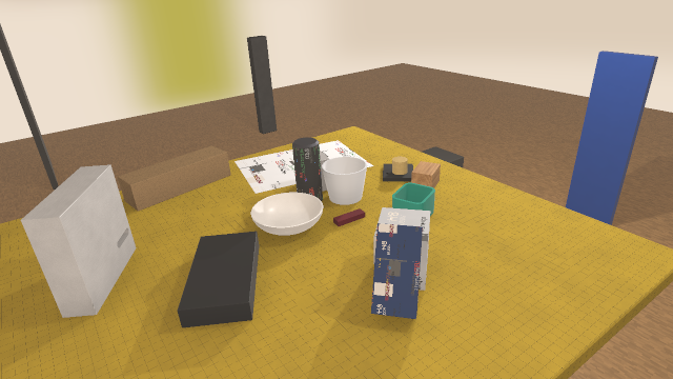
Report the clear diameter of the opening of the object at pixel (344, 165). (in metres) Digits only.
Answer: 0.087
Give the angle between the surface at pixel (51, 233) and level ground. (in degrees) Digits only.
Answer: 90
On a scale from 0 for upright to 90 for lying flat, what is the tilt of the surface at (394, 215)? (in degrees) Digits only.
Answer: 90
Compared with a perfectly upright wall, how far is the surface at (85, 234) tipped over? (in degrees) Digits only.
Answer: 0
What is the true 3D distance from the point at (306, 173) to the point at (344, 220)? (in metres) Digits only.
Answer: 0.123
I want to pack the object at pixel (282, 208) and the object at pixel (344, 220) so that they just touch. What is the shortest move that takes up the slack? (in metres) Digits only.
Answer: 0.025
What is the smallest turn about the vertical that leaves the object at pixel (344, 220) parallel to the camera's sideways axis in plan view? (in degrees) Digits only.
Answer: 31
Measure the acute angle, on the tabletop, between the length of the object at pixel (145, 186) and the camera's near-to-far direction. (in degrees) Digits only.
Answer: 46
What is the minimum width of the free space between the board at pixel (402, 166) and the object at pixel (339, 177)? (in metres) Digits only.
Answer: 0.072
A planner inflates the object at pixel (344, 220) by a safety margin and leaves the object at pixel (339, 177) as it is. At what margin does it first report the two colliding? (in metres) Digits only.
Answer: 0.039
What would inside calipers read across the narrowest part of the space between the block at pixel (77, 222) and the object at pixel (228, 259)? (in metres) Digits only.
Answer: 0.127
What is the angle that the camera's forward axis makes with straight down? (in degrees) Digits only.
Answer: 63
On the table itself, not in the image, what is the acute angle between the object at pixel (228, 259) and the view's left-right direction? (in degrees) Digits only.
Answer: 84
